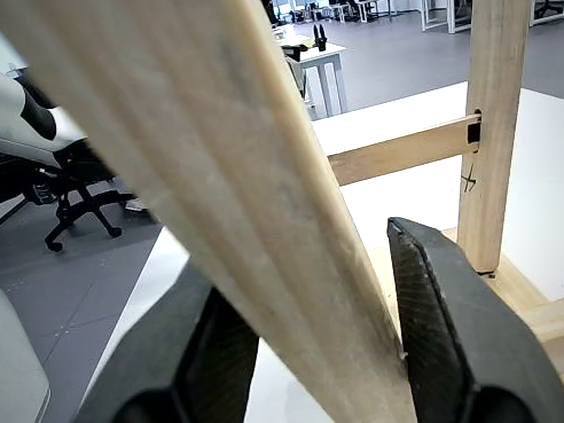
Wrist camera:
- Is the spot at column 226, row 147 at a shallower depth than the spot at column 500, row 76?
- Yes
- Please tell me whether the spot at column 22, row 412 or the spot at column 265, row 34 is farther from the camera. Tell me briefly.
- The spot at column 22, row 412.
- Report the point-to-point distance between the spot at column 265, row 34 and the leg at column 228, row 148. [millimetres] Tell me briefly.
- 18 mm or so.
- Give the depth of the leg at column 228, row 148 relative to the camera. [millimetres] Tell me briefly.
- I'd estimate 54 mm.
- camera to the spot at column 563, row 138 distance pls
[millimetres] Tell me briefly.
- The spot at column 563, row 138 sits about 444 mm away.
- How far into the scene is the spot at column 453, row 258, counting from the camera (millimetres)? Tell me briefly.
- Roughly 67 mm.
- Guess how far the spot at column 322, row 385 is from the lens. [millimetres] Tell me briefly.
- Its depth is about 76 mm.
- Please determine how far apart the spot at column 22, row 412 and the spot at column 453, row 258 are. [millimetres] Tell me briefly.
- It comes to 296 mm.
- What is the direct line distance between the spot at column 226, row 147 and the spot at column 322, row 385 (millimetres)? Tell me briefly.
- Close to 56 mm.
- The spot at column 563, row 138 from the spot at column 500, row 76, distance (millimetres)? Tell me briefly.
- roughly 370 mm
